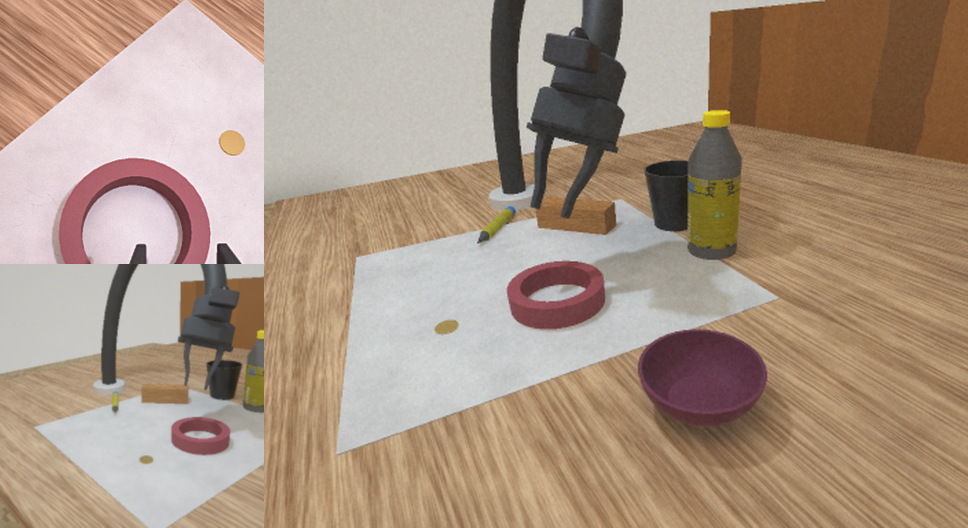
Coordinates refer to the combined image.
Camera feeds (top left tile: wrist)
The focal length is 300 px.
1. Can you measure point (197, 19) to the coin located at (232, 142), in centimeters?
approx 13.4 centimeters
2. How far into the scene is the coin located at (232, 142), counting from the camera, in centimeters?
Approximately 26.3 centimeters.
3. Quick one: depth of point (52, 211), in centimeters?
Maybe 22.2 centimeters.
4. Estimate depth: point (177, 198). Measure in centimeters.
Maybe 21.7 centimeters.
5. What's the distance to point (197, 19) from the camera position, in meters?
I'd say 0.320 meters.
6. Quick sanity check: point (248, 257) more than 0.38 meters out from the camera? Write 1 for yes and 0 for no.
0
